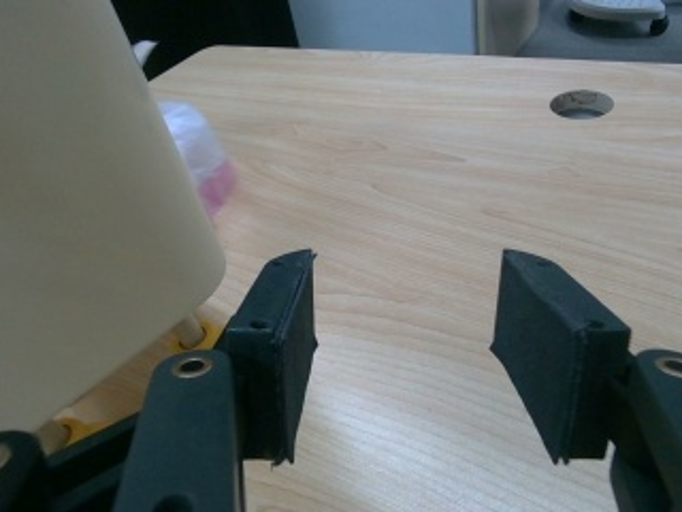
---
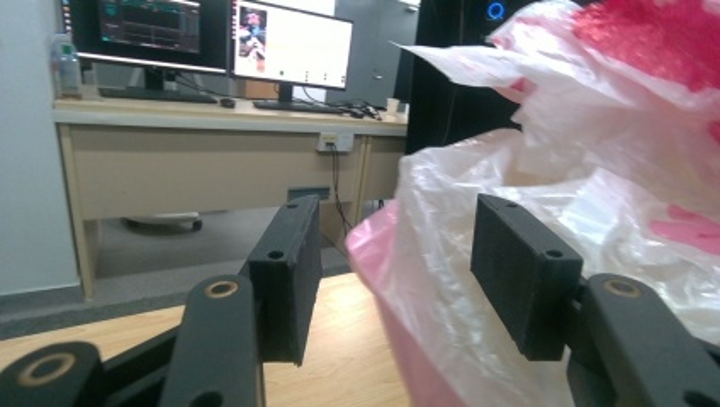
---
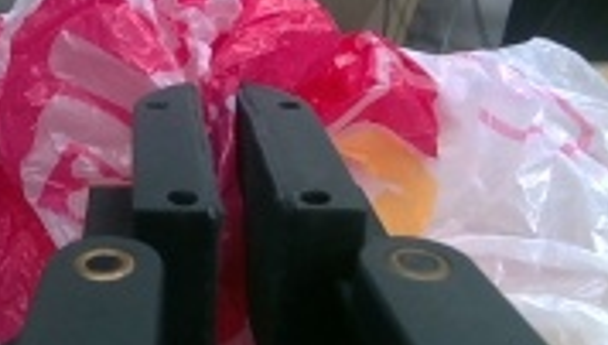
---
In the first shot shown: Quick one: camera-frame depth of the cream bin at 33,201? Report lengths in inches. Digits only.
5.7
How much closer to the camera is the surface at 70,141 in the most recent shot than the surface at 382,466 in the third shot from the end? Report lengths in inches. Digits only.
3.4
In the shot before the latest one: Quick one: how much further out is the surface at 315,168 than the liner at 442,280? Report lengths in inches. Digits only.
60.1
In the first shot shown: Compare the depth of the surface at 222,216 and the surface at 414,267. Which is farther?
surface at 222,216
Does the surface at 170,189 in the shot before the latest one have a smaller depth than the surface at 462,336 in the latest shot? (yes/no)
no
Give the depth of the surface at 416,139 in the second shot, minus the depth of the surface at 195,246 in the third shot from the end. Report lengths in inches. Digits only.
53.6
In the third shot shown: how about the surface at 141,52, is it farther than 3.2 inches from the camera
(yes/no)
yes
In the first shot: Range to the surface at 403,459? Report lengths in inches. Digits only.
8.2
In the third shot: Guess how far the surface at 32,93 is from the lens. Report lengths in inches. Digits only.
4.9
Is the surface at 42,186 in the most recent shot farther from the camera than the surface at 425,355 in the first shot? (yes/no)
no
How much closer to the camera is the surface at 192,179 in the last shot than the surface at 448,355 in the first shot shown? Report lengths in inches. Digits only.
6.1
